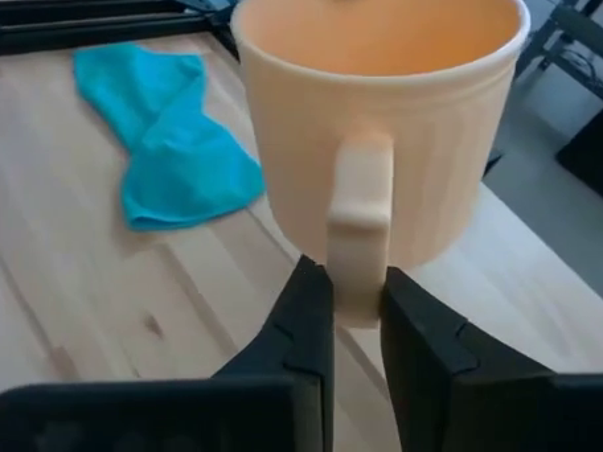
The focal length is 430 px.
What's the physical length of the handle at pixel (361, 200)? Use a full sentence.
The maximum extent of the handle at pixel (361, 200) is roughly 0.046m.
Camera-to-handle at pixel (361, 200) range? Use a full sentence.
The depth of the handle at pixel (361, 200) is 0.091m.
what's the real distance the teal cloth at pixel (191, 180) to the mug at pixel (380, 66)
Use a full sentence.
Measured point to point, the teal cloth at pixel (191, 180) and the mug at pixel (380, 66) are 0.298m apart.
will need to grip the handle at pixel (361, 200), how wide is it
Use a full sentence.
To grasp the handle at pixel (361, 200), the gripper must open about 0.013m.
